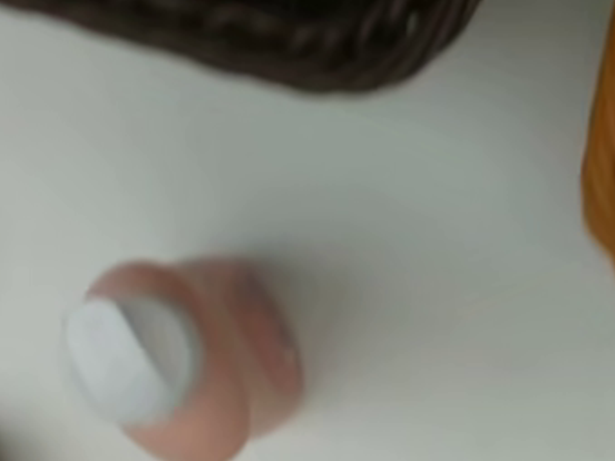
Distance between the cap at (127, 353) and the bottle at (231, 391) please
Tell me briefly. I get 3.4 centimetres.
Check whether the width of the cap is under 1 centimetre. Nope.
